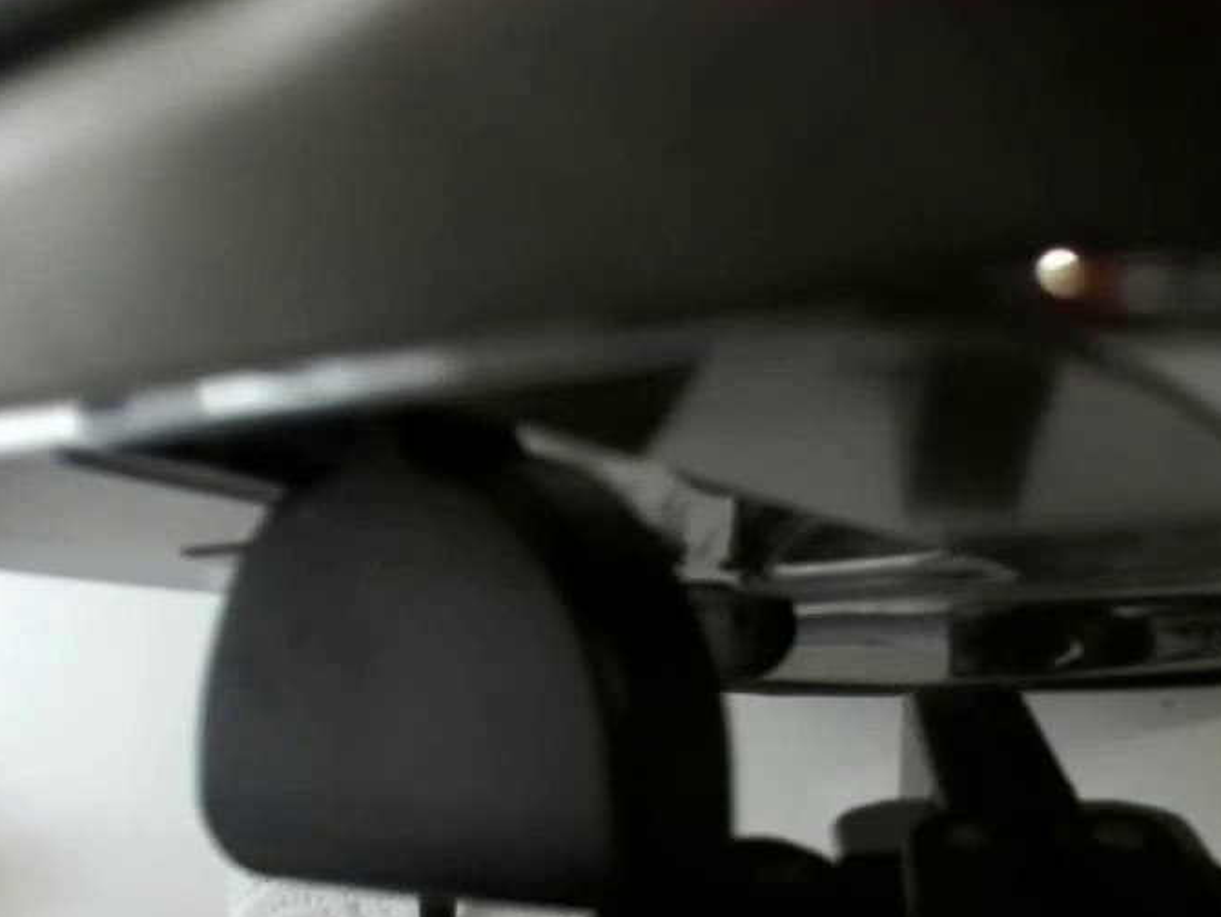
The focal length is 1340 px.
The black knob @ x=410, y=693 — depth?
8.1 centimetres
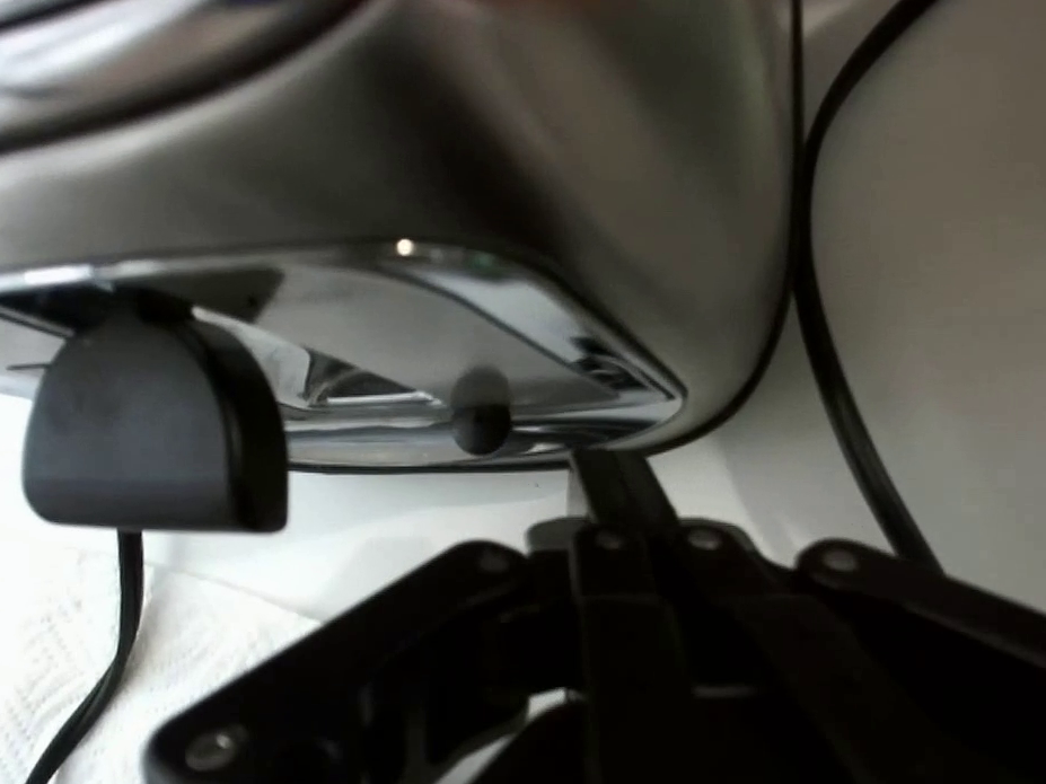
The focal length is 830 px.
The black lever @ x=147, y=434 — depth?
10.7 centimetres
